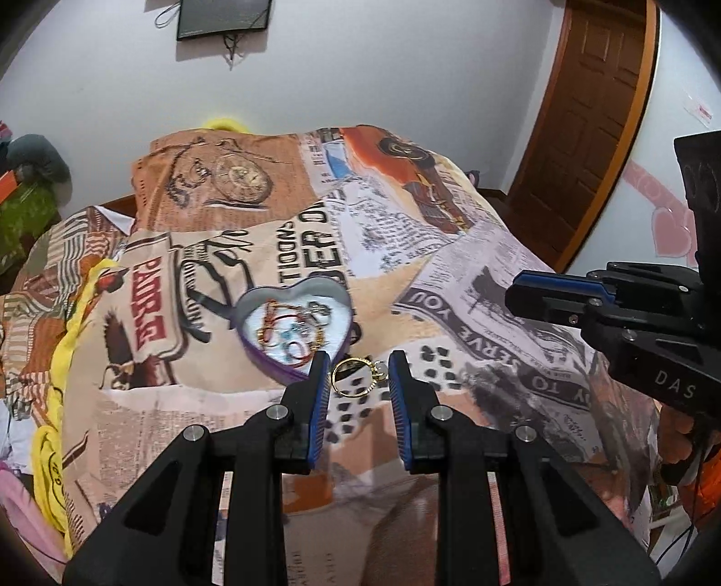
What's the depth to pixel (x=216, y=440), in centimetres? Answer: The camera is 6.7 centimetres from pixel (x=216, y=440).
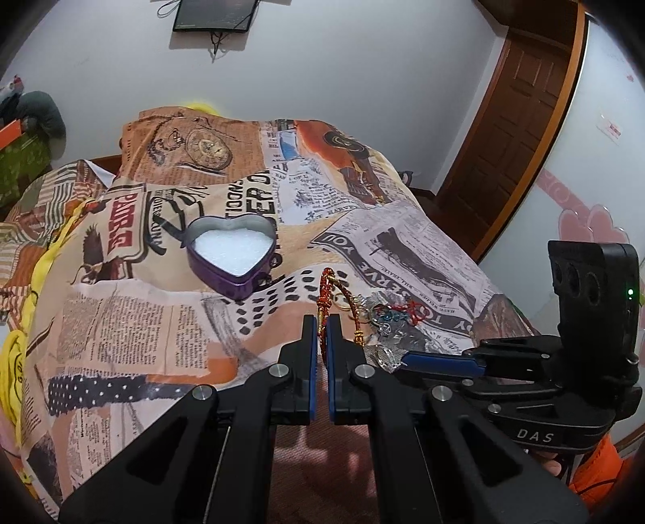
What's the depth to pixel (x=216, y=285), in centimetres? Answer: The camera is 22.4 centimetres from pixel (x=216, y=285).
